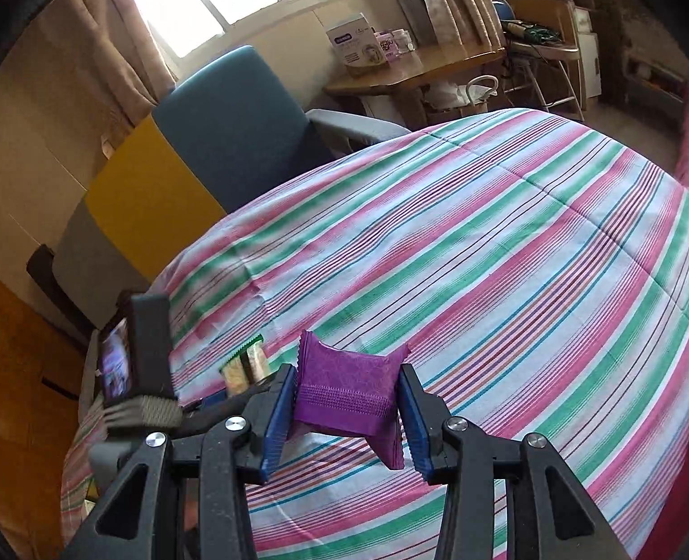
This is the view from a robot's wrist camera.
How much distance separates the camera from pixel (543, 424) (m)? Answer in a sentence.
Looking through the camera, pixel (543, 424) is about 0.127 m away.

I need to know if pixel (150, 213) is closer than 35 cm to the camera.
no

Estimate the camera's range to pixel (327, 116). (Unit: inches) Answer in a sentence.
Looking through the camera, pixel (327, 116) is about 26.7 in away.

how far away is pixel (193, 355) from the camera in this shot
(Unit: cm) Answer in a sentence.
Looking through the camera, pixel (193, 355) is about 31.9 cm away.

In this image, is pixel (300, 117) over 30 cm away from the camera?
yes

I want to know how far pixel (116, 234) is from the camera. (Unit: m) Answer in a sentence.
Seen from the camera, pixel (116, 234) lies at a depth of 0.676 m.

